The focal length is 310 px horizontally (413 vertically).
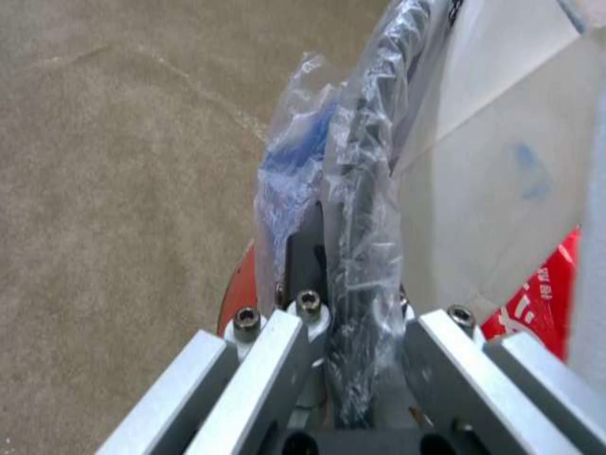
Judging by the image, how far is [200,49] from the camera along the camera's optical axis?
815 mm

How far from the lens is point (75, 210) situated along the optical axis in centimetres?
53.3

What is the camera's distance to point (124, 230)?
53.7 centimetres

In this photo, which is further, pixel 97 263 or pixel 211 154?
pixel 211 154

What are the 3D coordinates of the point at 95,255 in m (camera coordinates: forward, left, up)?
(0.506, 0.346, -0.039)

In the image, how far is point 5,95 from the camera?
606mm

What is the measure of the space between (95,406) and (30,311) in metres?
0.153

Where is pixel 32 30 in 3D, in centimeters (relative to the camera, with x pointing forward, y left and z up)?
(70.2, 62.5, 33.5)

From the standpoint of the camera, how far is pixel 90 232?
1.712 feet

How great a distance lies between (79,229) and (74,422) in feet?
0.784

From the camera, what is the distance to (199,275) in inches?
20.95

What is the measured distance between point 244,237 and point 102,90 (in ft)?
1.381

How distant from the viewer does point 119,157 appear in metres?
0.603

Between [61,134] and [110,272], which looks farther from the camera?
[61,134]

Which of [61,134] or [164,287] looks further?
[61,134]

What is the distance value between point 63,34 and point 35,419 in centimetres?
66.0

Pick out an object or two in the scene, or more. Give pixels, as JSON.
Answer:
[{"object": "red wrapper", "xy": [543, 297]}, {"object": "crinkled clear plastic bag", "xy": [366, 189]}]

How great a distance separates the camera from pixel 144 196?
57.7cm
